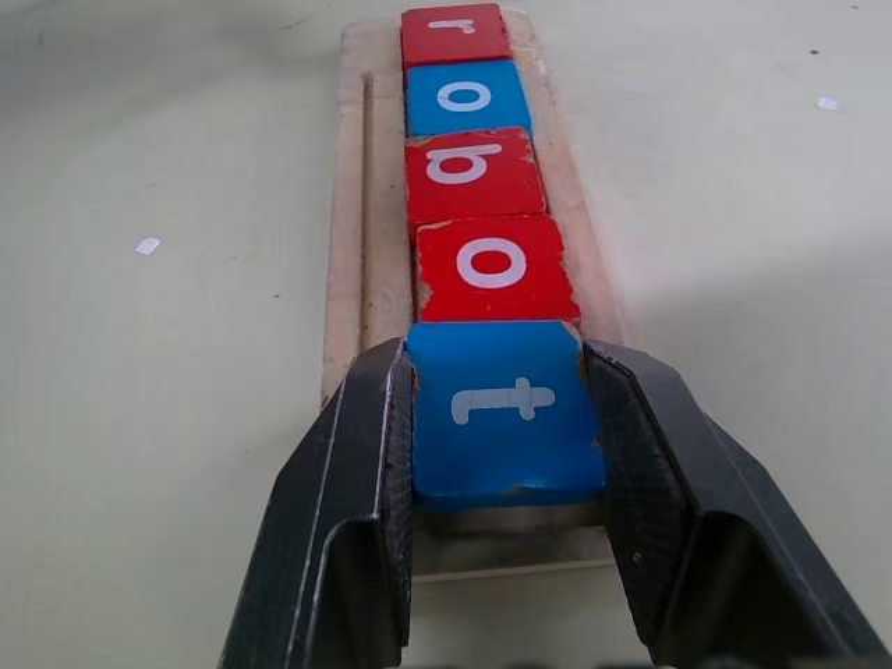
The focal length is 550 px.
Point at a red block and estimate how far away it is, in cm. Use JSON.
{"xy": [484, 268], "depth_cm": 11.1}
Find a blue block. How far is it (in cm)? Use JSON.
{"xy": [506, 425], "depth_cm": 8.8}
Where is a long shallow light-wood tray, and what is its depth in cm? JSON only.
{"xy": [370, 307], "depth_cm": 11.6}
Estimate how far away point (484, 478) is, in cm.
8.4
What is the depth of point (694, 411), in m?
0.071
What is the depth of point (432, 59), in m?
0.151
